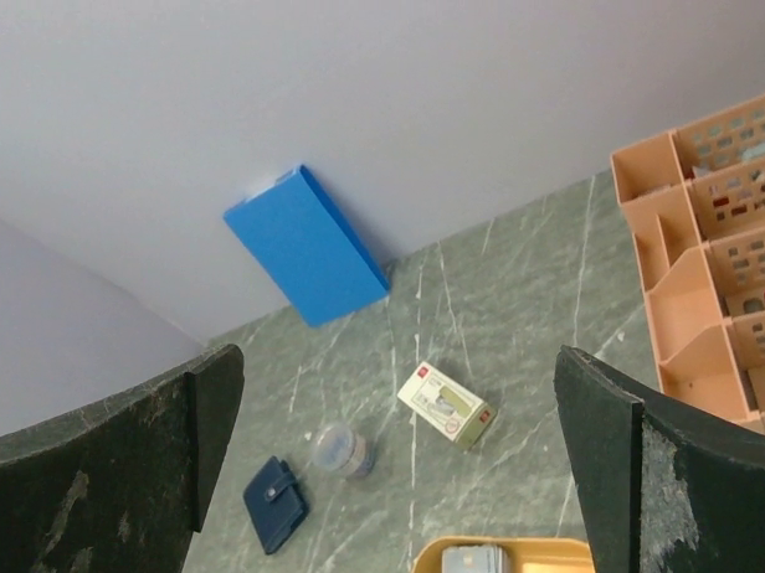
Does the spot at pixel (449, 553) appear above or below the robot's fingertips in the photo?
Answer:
Below.
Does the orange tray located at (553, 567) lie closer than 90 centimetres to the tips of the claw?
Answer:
Yep.
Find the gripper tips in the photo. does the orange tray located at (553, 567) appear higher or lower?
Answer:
Lower.
